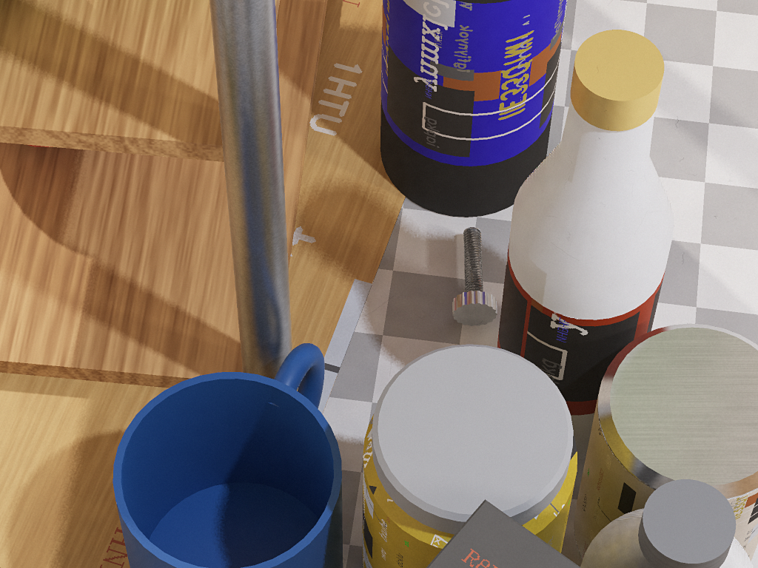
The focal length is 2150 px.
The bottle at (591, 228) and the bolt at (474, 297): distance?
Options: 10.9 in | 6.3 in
6.3 in
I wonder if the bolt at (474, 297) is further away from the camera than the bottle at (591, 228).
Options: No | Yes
Yes
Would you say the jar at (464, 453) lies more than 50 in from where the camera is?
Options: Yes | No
No
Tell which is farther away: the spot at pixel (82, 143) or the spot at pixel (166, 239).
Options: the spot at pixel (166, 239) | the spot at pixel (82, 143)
the spot at pixel (166, 239)
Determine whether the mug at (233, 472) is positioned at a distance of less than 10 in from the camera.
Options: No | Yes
No
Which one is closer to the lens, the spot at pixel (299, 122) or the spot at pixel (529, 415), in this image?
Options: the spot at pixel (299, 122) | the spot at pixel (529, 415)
the spot at pixel (529, 415)
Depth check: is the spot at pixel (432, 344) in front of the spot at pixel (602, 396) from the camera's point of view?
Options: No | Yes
No
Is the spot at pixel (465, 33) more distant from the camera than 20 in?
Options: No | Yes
Yes
